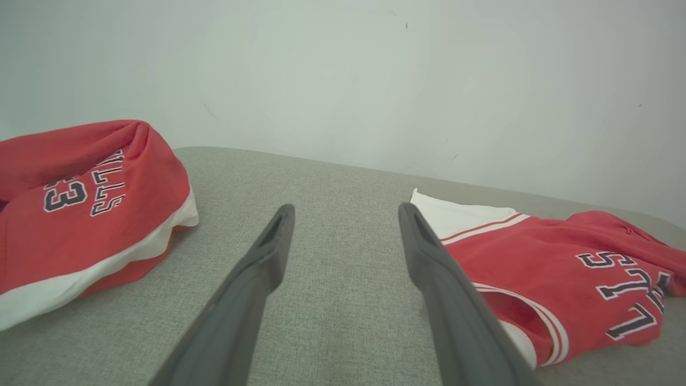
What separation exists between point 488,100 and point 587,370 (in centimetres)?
53.1

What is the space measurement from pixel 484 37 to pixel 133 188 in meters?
0.630

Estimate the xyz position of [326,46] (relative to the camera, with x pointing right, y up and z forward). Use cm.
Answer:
(-3.4, 32.3, 52.6)

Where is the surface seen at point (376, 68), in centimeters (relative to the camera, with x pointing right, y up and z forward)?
(7.1, 28.6, 54.2)

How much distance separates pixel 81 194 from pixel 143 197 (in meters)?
0.050

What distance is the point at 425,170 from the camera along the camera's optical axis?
645 millimetres

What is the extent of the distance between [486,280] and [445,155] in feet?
1.535

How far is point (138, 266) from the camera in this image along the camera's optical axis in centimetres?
20.7

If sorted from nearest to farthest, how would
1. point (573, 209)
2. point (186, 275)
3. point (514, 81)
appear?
point (186, 275) < point (573, 209) < point (514, 81)

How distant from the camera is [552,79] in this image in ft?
1.759

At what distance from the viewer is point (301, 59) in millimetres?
538

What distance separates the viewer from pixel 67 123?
61.5cm

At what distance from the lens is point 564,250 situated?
0.241 meters

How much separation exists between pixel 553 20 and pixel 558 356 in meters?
0.624

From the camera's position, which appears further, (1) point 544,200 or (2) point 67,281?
(1) point 544,200

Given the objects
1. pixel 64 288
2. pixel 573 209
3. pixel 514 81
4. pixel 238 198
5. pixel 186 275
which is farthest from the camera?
pixel 514 81

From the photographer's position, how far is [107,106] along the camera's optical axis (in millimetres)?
596

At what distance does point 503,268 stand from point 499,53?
0.502 metres

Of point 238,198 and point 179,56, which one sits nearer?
point 238,198

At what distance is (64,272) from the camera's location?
16.8cm

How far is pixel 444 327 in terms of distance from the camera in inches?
2.66

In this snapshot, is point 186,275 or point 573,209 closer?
point 186,275

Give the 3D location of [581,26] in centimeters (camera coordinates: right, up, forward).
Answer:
(47.5, 35.8, 48.7)
